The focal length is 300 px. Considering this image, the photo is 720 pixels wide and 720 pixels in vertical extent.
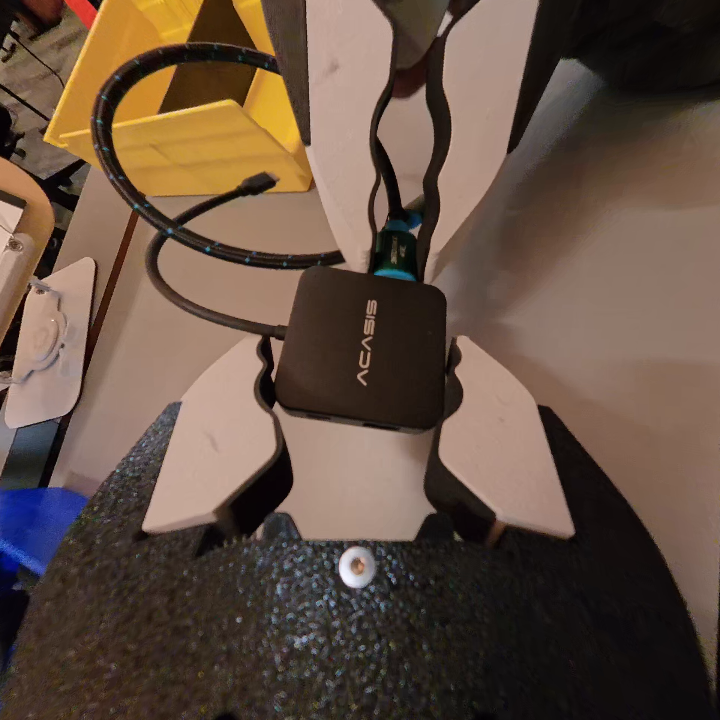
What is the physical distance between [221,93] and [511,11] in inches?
14.86

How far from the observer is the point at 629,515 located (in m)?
0.06

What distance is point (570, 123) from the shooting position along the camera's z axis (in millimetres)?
222

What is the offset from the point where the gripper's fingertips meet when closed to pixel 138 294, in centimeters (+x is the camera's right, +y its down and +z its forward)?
(-27.5, -7.0, 23.3)

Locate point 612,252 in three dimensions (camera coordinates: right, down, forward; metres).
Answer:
(0.163, -0.069, 0.195)

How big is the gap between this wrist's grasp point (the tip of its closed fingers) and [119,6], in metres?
0.53

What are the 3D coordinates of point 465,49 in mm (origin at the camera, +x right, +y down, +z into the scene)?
(33, -96, 94)

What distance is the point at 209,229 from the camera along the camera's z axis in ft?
1.15

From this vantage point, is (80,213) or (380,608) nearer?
(380,608)

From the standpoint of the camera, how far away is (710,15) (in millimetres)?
156

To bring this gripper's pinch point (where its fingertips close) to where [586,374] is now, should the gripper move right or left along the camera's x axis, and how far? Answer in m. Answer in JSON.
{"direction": "right", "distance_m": 0.140}

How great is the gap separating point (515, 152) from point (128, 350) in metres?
0.44

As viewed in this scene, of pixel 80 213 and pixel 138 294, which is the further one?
pixel 80 213

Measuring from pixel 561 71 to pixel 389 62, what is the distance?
24.0cm

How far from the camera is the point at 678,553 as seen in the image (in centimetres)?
15.5

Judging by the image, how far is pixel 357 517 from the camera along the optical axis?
22.0 centimetres

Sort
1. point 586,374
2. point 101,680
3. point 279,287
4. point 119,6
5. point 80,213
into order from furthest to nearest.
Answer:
point 80,213 > point 119,6 > point 279,287 > point 586,374 > point 101,680

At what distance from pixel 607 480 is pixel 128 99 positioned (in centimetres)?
57.1

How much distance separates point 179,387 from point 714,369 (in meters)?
0.41

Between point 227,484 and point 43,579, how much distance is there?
0.099ft

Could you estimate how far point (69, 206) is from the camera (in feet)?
5.09

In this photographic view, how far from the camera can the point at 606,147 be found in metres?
0.21

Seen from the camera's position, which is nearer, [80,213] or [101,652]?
[101,652]

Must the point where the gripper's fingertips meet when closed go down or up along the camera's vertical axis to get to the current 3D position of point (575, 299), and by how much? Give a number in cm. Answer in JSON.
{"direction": "up", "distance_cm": 2.9}

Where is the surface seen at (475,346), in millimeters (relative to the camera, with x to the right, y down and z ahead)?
(43, -5, 114)

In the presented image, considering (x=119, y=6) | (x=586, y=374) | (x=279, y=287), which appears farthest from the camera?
(x=119, y=6)

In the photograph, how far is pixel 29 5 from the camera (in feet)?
9.10
